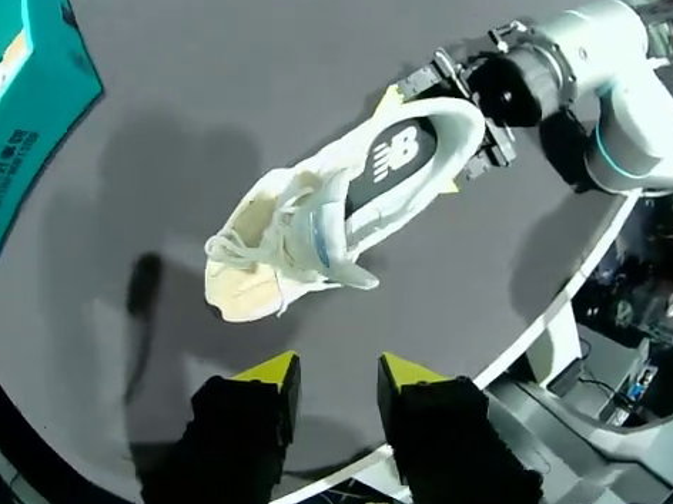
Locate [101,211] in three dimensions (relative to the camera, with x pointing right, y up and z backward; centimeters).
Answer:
(-27.3, 4.5, -27.0)

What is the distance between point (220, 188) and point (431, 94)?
0.772ft

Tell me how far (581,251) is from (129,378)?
721 mm

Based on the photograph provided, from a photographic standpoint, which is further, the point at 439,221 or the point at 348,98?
the point at 439,221

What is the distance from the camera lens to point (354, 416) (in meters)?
0.372

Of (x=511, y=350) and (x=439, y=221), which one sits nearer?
(x=439, y=221)

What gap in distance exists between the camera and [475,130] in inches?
7.79

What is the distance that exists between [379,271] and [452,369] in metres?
0.193

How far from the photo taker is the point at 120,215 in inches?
10.83

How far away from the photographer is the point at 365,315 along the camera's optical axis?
343 millimetres

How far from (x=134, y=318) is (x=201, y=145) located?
21.7 centimetres

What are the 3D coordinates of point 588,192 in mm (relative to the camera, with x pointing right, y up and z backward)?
(422, 98, -370)

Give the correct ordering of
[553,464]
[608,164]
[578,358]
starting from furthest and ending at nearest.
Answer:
[578,358] → [553,464] → [608,164]

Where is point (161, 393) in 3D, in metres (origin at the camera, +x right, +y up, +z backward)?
(-0.236, -0.190, -0.323)

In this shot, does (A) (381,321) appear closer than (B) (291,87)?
No

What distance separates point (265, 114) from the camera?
0.282 meters

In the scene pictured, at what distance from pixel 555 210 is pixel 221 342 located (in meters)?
0.490

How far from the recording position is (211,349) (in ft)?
1.055

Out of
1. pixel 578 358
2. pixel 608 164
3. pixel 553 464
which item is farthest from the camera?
pixel 578 358

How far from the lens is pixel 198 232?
295 mm

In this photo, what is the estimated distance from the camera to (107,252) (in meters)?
0.280

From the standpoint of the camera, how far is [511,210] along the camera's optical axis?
1.141ft

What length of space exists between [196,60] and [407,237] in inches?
12.30
